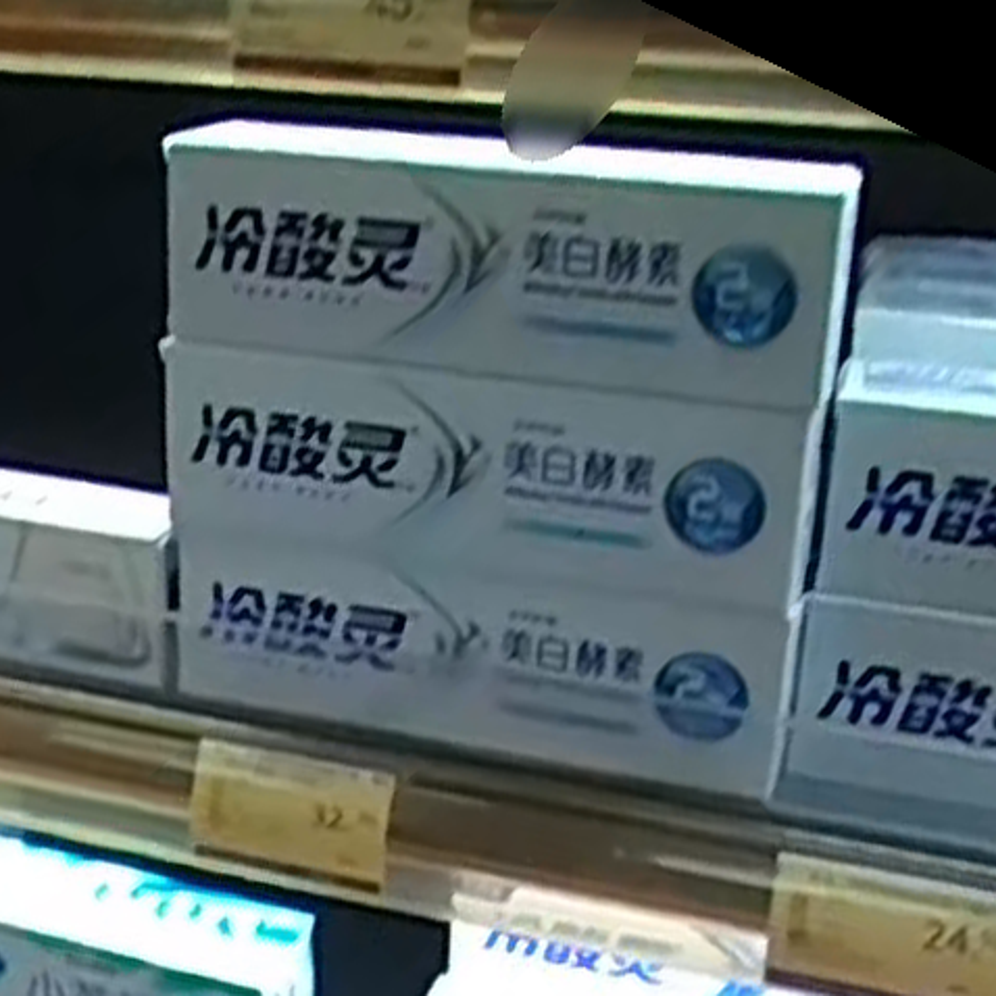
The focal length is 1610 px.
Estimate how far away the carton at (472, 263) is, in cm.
45.8
